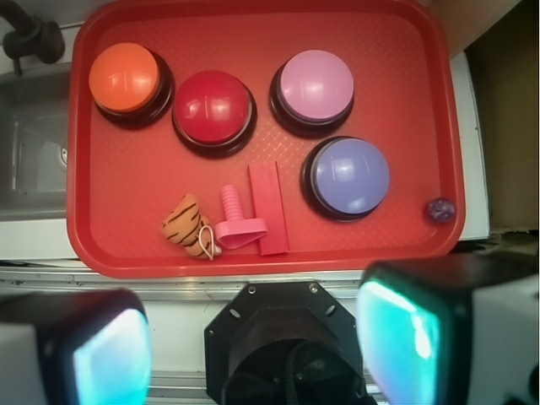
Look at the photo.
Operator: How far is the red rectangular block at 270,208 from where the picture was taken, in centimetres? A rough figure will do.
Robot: 27
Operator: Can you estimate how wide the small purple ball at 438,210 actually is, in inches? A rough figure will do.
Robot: 1
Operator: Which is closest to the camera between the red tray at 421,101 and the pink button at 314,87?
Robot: pink button
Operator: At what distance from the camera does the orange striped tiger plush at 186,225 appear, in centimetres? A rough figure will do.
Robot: 24
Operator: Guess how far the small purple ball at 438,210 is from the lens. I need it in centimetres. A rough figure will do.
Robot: 28
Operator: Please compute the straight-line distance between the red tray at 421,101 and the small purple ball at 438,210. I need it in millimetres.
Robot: 120
